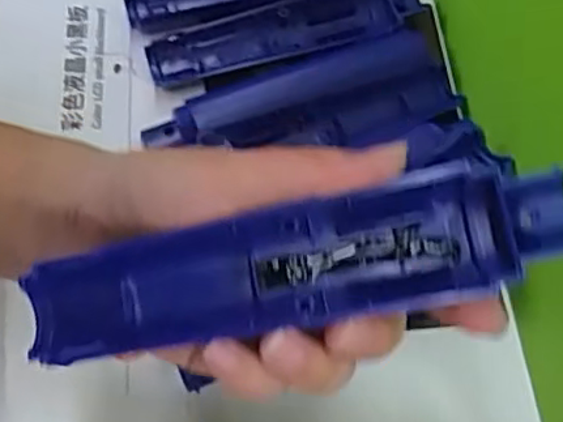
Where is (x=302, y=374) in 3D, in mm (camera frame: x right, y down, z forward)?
(6, 51, 233)

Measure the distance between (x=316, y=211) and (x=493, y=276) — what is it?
5.7cm

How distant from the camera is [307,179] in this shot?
22.9 cm

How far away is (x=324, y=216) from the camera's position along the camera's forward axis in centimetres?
23.6

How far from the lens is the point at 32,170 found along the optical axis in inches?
10.93

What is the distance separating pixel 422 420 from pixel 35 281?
19.8 centimetres

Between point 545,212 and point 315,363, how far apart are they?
0.084 meters

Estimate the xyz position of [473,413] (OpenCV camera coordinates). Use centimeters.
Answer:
(9.0, 9.5, 35.3)

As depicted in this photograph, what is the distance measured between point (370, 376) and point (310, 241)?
0.445 ft

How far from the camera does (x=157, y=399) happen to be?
354mm

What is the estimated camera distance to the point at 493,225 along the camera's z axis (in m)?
0.230

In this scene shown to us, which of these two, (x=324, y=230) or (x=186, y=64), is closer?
(x=324, y=230)

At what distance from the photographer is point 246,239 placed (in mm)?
234

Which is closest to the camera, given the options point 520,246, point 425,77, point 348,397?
point 520,246

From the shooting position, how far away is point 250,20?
1.446ft

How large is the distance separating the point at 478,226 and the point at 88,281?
0.123 meters

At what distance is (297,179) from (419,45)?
0.236 meters

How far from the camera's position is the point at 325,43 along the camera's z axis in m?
0.439

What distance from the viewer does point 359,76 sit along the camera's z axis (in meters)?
0.433

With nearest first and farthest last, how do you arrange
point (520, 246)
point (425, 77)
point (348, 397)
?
point (520, 246), point (348, 397), point (425, 77)

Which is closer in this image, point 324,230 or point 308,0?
point 324,230

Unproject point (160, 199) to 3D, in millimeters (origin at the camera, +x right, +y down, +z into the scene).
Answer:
(-38, -4, 237)

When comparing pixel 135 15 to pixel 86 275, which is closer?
pixel 86 275
